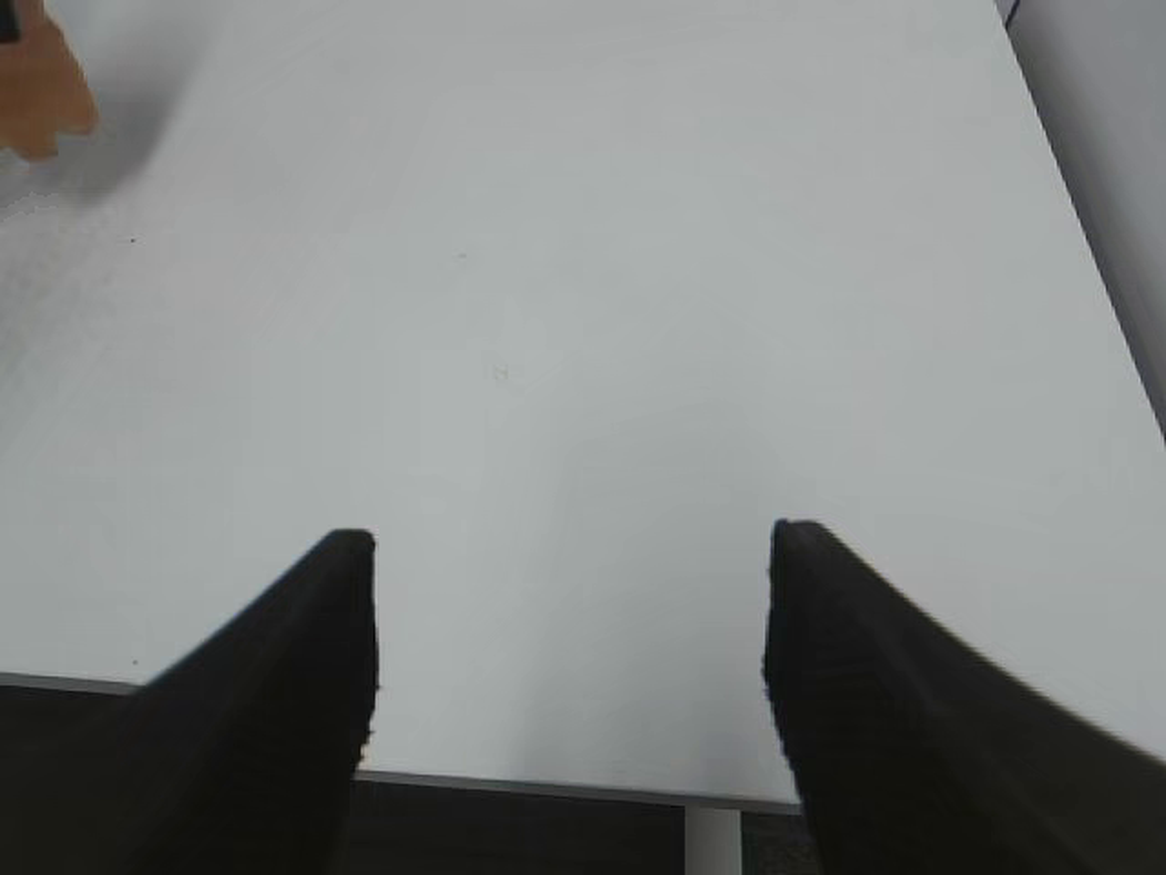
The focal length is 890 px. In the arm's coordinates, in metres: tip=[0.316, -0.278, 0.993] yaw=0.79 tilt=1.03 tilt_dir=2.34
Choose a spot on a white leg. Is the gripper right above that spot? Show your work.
White leg: at (711, 830)
Where the gripper would land: (543, 856)
Gap right in the picture ≈ 0.064 m
Gap up in the picture ≈ 0.013 m
Picture right, in the arm's axes = (cos(yaw), sin(yaw)) = (cos(0.79), sin(0.79)) = (0.704, 0.710)
Picture up, in the arm's axes = (-sin(yaw), cos(yaw)) = (-0.710, 0.704)
Move = gap right × picture right + gap up × picture up = 0.064 × (0.704, 0.710) + 0.013 × (-0.710, 0.704) = (0.036, 0.055) m
Target = tip + move = (0.316, -0.278) + (0.036, 0.055) = (0.352, -0.223) m
Length of the move = √(0.036² + 0.055²) = 0.066 m
Lined up (within 0.02 m)? 0.066 ≥ 0.02, so no
